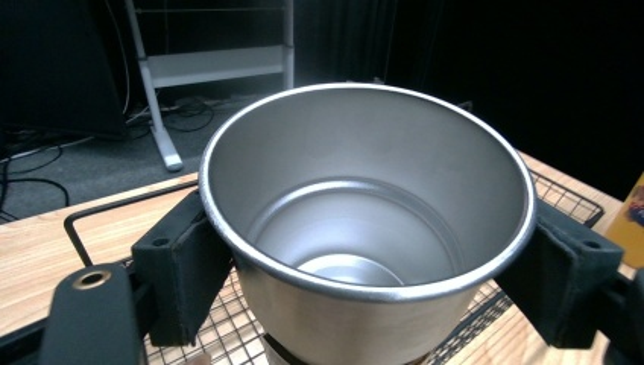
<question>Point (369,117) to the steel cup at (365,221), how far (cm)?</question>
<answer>around 4.0 centimeters</answer>
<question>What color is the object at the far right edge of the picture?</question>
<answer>It is mostly yellow.</answer>
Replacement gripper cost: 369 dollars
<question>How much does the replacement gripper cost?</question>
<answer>The replacement gripper costs 369 dollars.</answer>
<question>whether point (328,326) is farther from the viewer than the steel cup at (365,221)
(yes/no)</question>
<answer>no</answer>
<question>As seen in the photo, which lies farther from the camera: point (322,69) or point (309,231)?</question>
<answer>point (322,69)</answer>
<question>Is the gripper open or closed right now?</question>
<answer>Open, around an object</answer>
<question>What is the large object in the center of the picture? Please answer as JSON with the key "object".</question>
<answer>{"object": "metal cup"}</answer>
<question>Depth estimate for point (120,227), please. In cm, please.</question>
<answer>around 32.9 centimeters</answer>
